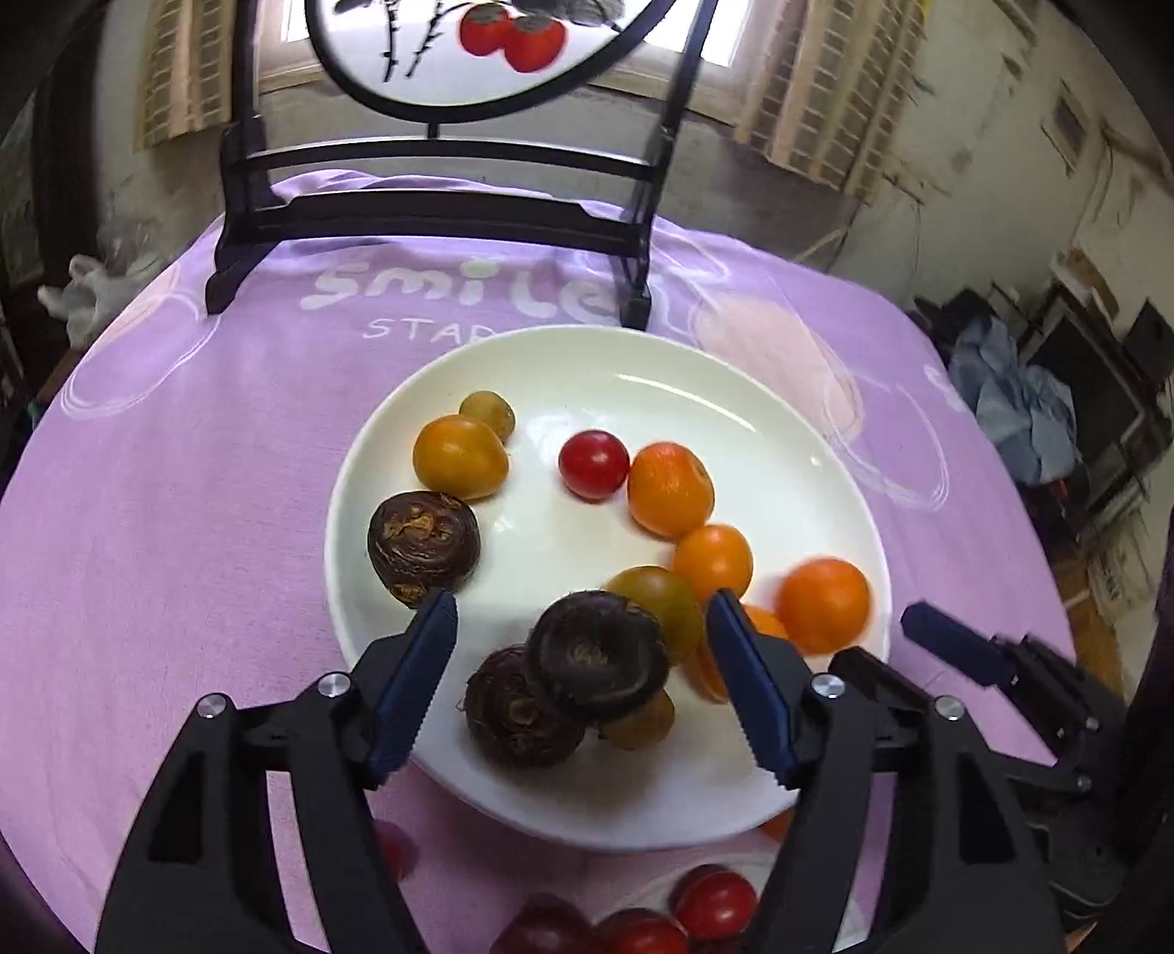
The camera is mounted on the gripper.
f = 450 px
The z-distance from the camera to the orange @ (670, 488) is 7.4 inches.
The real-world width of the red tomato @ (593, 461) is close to 1.2 inches.
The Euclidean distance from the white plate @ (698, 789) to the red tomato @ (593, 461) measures 5.6 inches.
